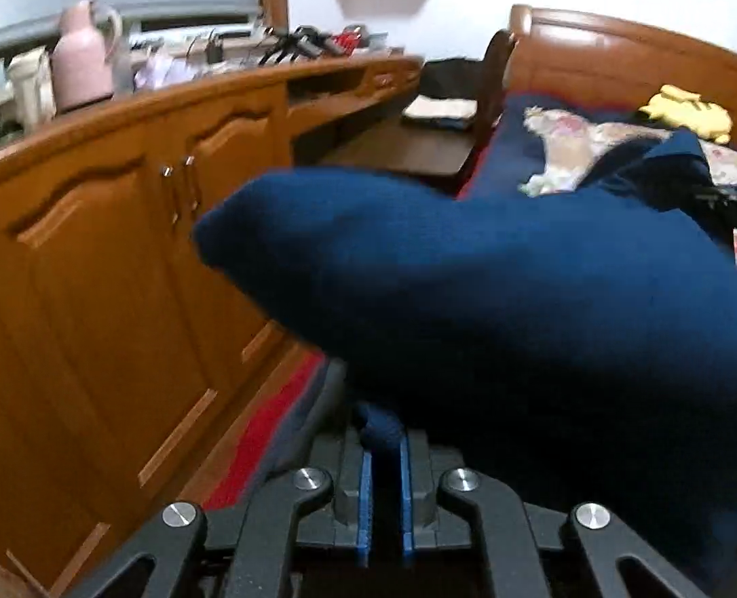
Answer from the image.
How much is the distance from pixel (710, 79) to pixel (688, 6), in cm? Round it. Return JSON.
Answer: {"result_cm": 37}
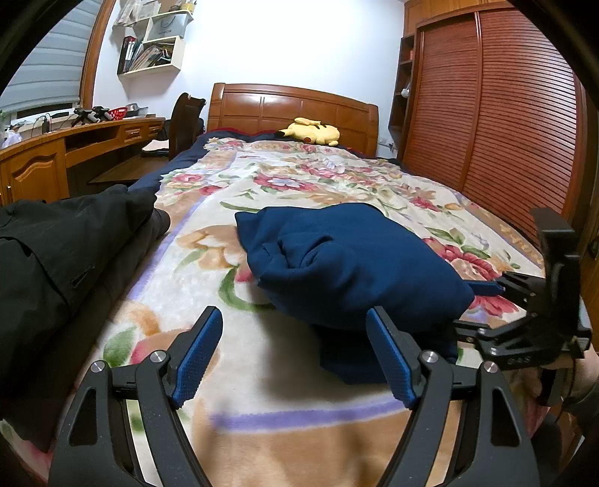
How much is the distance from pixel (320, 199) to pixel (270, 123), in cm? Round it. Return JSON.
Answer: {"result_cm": 132}
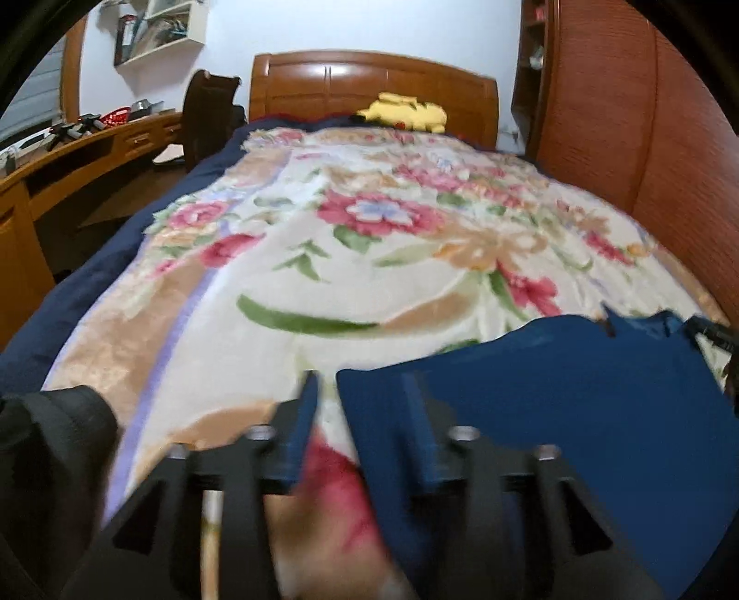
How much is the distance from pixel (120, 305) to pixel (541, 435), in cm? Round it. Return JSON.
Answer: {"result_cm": 37}
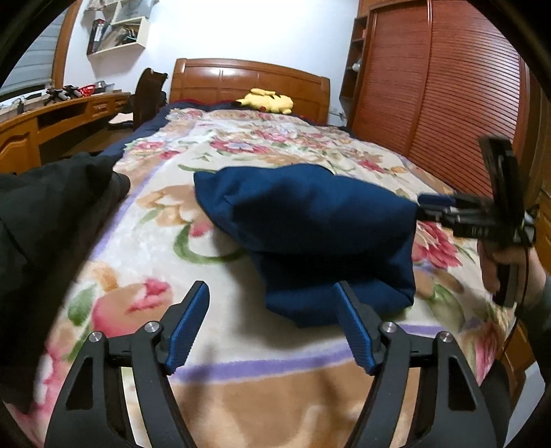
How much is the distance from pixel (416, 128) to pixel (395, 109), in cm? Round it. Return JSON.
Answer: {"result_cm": 24}
